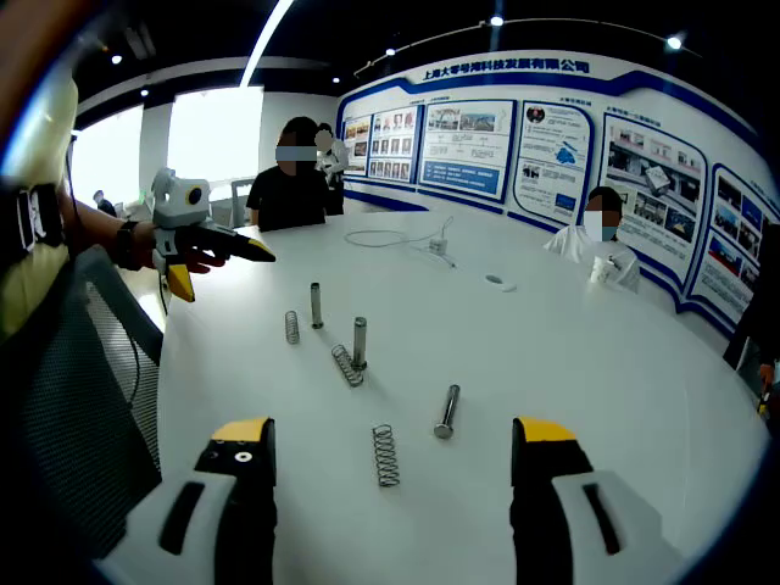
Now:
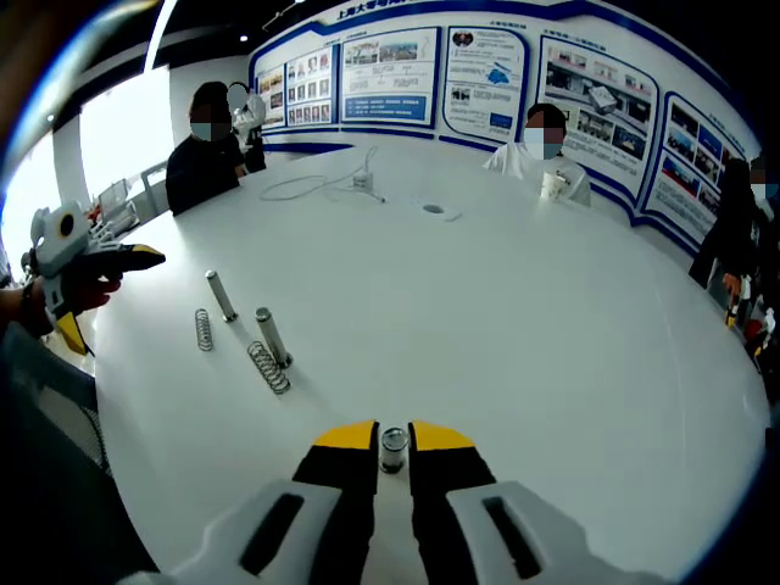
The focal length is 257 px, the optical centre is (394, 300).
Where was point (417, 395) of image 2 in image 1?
[461, 409]
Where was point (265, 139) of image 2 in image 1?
[346, 184]
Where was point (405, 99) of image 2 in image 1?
[480, 170]
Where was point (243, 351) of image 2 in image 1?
[326, 351]
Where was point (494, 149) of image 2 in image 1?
[556, 230]
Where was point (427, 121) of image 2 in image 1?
[498, 195]
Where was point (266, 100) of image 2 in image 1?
[350, 146]
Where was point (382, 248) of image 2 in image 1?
[449, 303]
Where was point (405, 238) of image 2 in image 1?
[468, 299]
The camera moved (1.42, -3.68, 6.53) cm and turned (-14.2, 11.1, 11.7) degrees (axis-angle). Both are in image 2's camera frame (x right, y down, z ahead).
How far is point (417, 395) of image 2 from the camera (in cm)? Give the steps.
Match in image 1: (461, 409)
Lens distortion: too large to triangulate
Depth by eye ≈ 18.3 cm
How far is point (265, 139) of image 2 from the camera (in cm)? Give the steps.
Match in image 1: (346, 184)
Lens distortion: too large to triangulate
Depth by eye ≈ 330.0 cm
